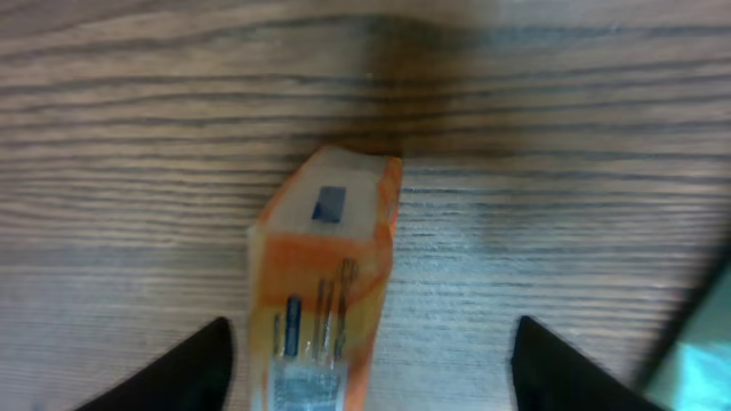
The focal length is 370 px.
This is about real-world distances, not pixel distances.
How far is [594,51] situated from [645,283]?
0.070 m

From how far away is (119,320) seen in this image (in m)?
0.155

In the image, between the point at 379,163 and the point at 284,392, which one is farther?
the point at 379,163

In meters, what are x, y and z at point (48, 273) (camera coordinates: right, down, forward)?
(-0.130, 0.027, 0.150)

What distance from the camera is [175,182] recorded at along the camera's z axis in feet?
0.400

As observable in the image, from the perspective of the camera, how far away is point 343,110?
10.3 cm

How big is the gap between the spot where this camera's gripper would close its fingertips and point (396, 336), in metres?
0.043

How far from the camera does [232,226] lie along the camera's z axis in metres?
0.126

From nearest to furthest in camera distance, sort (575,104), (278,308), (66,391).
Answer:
(278,308), (575,104), (66,391)

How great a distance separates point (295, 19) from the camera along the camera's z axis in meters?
0.095

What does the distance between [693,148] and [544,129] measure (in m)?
0.037

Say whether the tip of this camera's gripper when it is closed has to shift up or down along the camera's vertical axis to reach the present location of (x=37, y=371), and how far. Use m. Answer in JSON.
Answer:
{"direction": "down", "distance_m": 0.047}

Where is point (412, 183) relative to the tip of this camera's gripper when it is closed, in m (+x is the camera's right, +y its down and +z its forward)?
(0.014, -0.040, 0.013)

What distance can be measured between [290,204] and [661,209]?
10.0cm

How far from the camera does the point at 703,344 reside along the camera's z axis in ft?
0.349

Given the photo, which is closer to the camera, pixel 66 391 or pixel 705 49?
pixel 705 49

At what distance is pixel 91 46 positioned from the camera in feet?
0.352

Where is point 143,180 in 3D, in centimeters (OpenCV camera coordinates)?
(-7.5, -0.9, 12.4)

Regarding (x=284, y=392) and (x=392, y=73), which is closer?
(x=284, y=392)

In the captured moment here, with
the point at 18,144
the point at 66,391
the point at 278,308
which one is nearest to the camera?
the point at 278,308

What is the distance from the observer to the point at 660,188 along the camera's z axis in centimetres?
9.8

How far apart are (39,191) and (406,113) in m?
0.135

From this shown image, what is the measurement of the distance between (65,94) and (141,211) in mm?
43

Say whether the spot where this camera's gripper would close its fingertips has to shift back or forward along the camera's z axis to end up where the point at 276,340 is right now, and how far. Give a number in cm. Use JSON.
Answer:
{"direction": "back", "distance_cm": 2.8}

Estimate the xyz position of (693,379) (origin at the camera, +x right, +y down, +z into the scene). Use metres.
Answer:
(0.096, 0.051, 0.108)

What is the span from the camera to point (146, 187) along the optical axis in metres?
0.125

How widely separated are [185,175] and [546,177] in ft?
0.361
